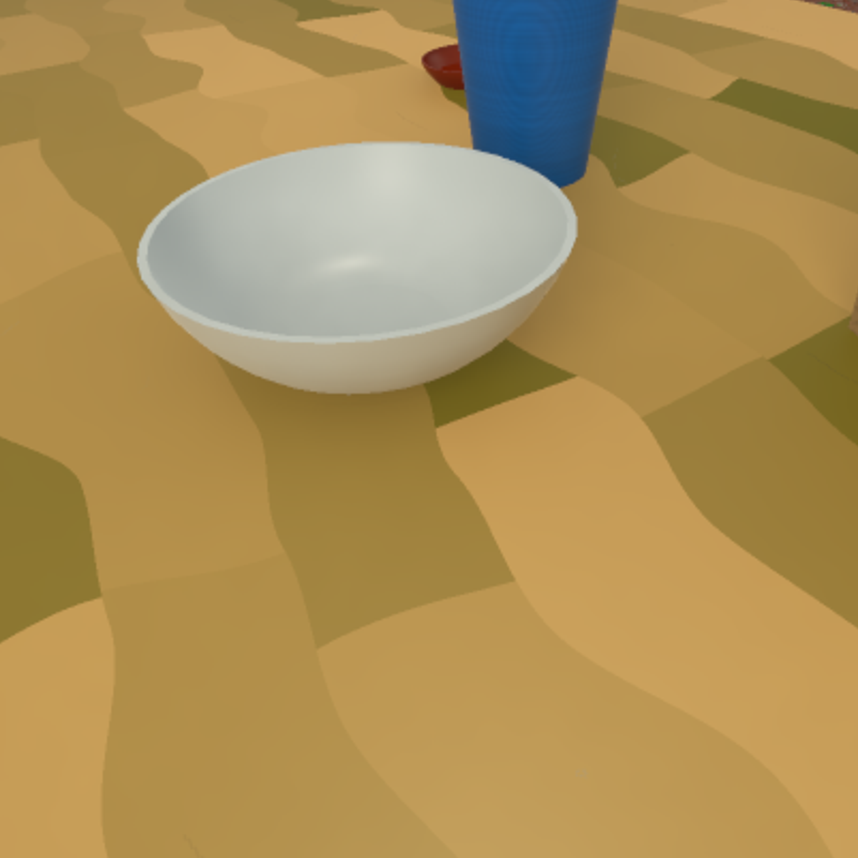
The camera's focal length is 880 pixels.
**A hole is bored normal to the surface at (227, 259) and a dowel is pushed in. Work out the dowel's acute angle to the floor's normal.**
around 52°

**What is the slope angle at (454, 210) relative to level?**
around 54°

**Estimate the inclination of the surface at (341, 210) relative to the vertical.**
around 37°

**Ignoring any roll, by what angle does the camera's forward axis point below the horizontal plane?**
around 40°

